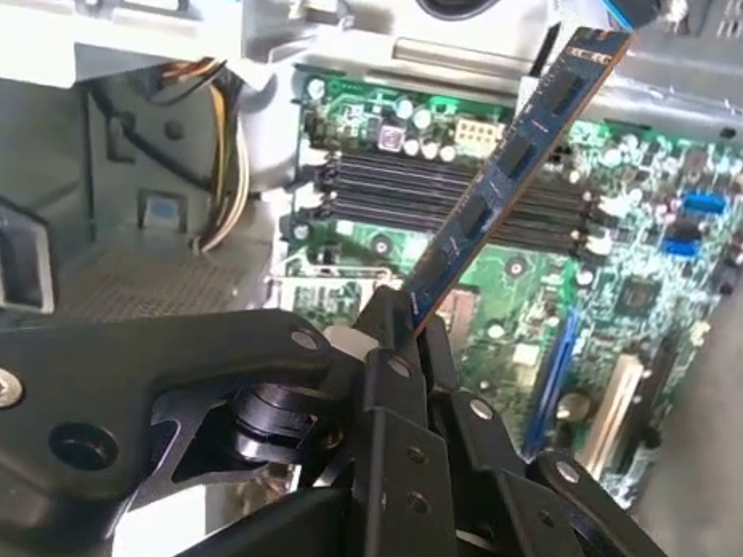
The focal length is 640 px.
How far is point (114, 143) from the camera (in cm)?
32.7
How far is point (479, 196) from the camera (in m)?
0.150
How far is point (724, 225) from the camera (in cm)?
33.6
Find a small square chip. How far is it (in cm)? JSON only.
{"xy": [641, 292], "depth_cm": 35.4}
